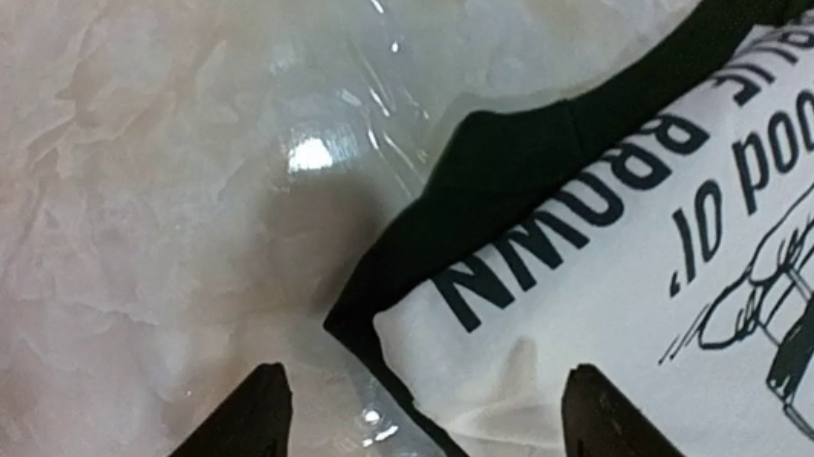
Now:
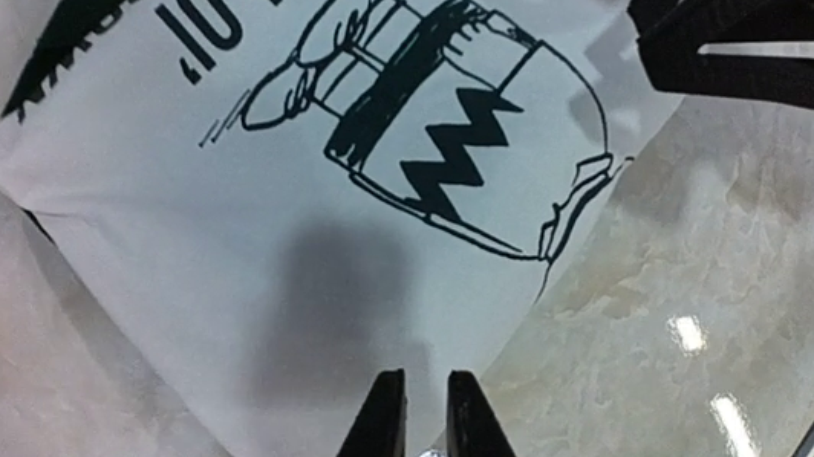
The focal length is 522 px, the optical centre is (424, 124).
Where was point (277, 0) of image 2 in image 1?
[752, 210]
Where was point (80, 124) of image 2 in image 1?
[548, 336]
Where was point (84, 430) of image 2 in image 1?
out of view
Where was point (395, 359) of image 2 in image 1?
out of view
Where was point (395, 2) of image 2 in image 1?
out of view
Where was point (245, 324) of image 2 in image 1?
out of view
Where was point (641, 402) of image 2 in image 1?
out of view
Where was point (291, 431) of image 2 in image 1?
out of view
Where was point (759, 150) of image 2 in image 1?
out of view
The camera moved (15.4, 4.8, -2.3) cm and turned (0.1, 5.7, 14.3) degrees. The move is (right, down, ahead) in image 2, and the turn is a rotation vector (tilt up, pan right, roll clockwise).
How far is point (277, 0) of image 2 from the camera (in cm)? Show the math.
Match in image 1: (752, 210)
Lens distortion: too large to triangulate
Depth: about 18.3 cm
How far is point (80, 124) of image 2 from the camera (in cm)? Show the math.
Match in image 1: (548, 336)
Lens distortion: too large to triangulate
Depth: about 15.5 cm
